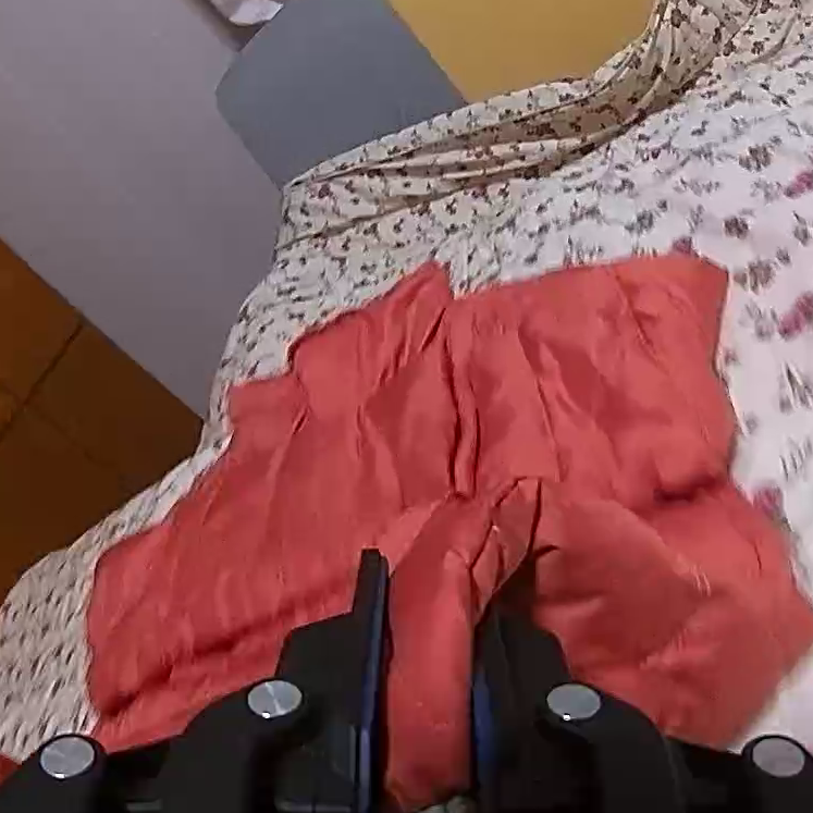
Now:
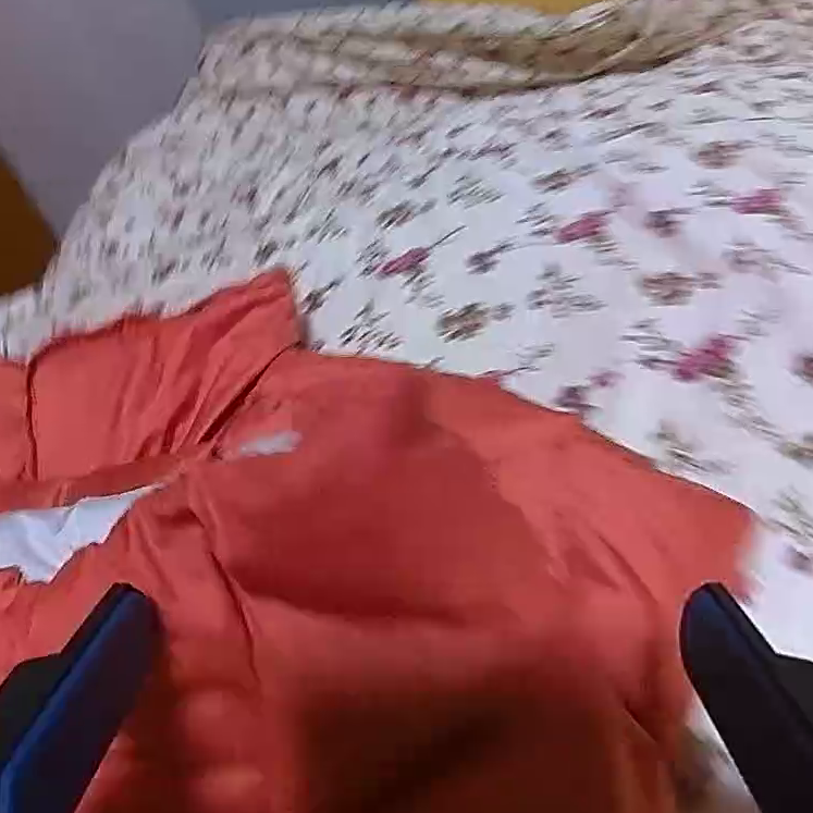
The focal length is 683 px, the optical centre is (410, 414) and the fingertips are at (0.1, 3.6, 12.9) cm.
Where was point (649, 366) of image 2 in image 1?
[761, 337]
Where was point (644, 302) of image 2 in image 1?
[742, 292]
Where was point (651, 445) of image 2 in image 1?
[783, 392]
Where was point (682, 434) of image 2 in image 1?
[802, 375]
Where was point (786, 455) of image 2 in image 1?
out of view
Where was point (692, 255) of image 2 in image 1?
[765, 242]
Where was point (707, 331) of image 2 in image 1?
[794, 296]
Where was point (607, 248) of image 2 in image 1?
[702, 261]
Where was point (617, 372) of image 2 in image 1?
[739, 348]
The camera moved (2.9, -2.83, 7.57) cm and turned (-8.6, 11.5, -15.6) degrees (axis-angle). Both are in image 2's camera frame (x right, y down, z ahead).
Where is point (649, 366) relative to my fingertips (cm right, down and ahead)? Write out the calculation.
Match in image 1: (761, 337)
Lens distortion: too large to triangulate
Depth by eye ≈ 27.2 cm
Right of the camera ≈ 10.0 cm
Down from the camera ≈ -2.0 cm
Offset = (right, down, depth) - fingertips = (10.0, -2.0, 27.2) - (0.1, 3.6, 12.9) = (9.9, -5.6, 14.3) cm
Between the fingers? no
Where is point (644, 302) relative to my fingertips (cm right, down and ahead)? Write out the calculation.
Match in image 1: (742, 292)
Lens distortion: too large to triangulate
Depth by eye ≈ 29.7 cm
Right of the camera ≈ 10.8 cm
Down from the camera ≈ -5.2 cm
Offset = (right, down, depth) - fingertips = (10.8, -5.2, 29.7) - (0.1, 3.6, 12.9) = (10.7, -8.8, 16.8) cm
Between the fingers? no
